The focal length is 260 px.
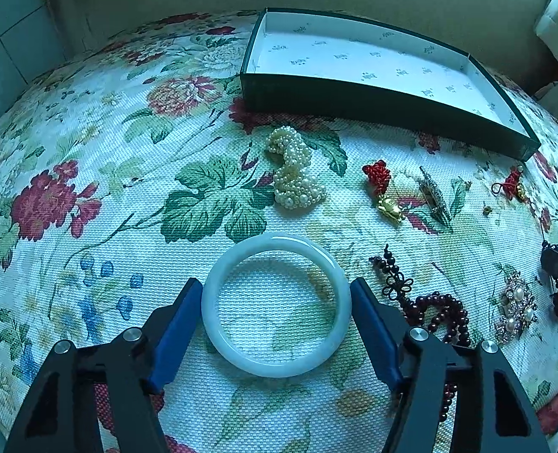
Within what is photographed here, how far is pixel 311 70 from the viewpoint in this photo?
0.228 meters

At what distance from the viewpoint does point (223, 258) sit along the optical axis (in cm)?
12.7

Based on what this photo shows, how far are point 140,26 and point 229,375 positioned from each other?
0.613 m

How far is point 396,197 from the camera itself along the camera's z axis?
0.161m

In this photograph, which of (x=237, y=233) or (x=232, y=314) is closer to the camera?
(x=232, y=314)

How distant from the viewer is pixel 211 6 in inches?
15.37

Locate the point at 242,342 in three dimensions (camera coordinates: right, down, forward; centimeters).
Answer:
(-1.7, 5.6, 11.6)

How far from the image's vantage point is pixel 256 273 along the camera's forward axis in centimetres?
13.3

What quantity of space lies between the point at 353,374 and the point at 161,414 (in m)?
0.097

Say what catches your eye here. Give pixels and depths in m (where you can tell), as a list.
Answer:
- gold charm (390,210): 0.148 m
- dark green box (379,102): 0.174 m
- silver hair clip (432,197): 0.161 m
- pearl bracelet (296,174)
- pale jade bangle (276,305)

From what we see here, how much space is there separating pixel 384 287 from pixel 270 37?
1.034 ft

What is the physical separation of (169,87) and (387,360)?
26.3 centimetres

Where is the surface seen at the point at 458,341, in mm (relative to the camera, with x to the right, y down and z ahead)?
(101, 66, 111)

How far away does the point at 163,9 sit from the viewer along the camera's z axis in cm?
37.6

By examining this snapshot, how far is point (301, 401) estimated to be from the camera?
10.4 cm

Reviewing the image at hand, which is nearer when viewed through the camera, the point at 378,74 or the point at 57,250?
the point at 57,250

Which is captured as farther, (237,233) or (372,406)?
(237,233)

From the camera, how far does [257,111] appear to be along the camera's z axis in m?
0.192
